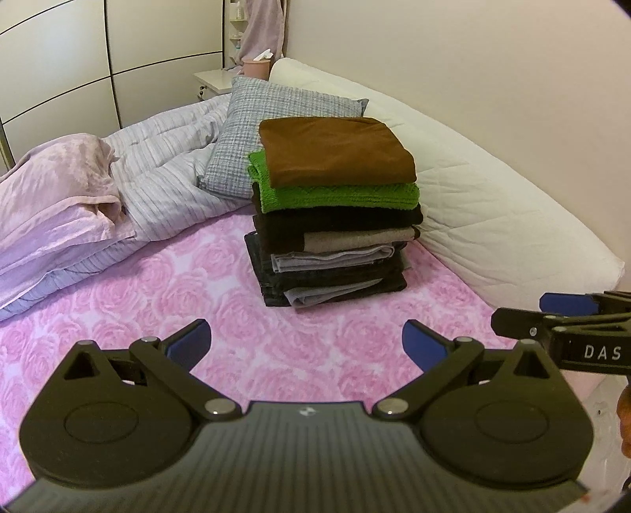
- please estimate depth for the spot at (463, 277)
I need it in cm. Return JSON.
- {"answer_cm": 66.1}
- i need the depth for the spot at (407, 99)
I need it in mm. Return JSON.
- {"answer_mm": 786}
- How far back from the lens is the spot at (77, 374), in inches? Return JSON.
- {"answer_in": 2.5}
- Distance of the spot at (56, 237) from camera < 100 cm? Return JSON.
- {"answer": true}
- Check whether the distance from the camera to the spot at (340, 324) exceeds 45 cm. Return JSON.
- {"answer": true}
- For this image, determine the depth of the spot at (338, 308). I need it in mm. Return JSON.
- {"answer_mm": 620}
